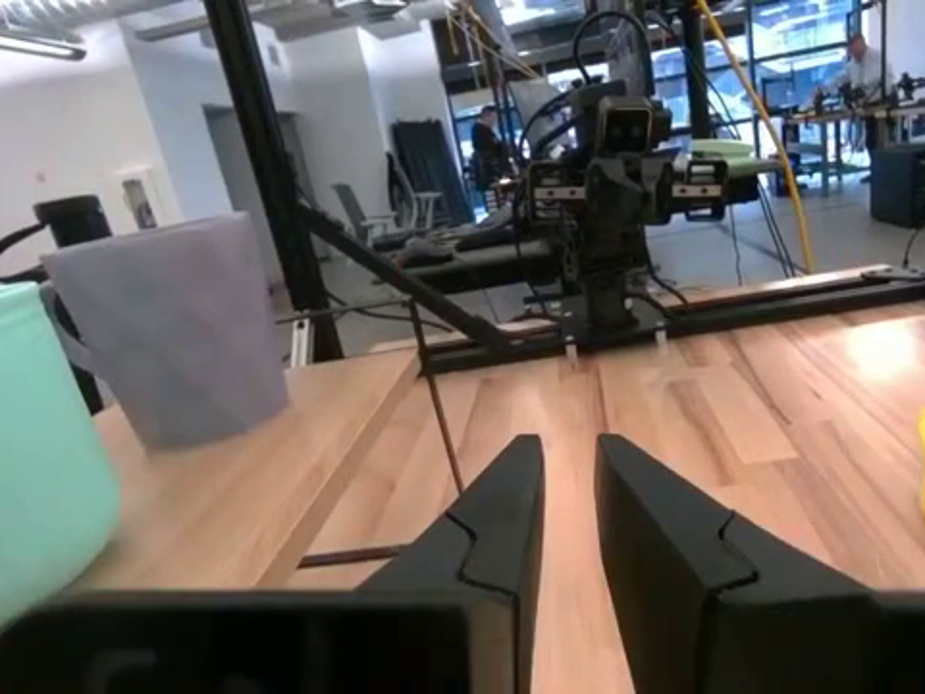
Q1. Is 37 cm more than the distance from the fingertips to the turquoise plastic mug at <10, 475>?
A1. Yes

